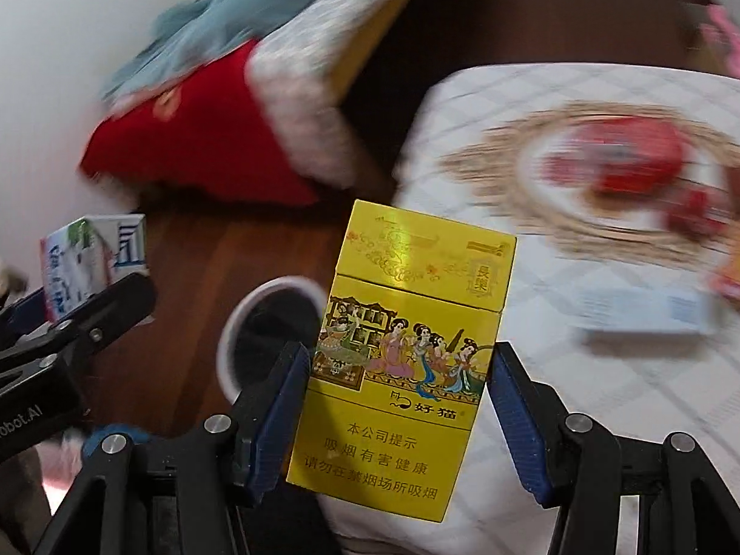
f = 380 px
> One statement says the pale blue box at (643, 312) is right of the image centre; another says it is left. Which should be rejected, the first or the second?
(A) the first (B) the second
B
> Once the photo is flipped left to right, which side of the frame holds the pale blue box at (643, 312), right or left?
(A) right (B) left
B
